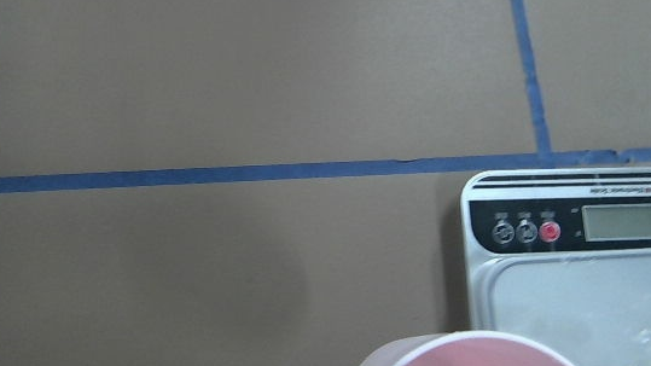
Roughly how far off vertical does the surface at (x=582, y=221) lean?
89°
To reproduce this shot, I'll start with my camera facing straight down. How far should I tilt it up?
14°
